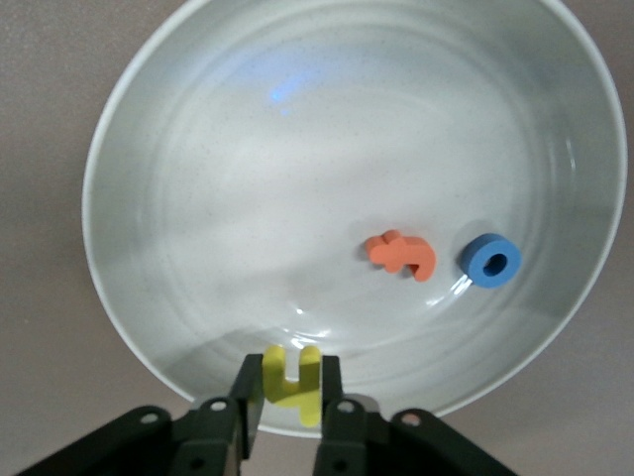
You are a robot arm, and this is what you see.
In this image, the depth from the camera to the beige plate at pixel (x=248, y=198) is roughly 6.0 in.
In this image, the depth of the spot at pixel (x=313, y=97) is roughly 5.4 in.
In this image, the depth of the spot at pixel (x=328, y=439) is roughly 4.1 in.
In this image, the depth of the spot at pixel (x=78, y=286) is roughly 6.5 in.
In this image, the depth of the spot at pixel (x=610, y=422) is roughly 9.6 in.
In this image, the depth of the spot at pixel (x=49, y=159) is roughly 5.6 in.
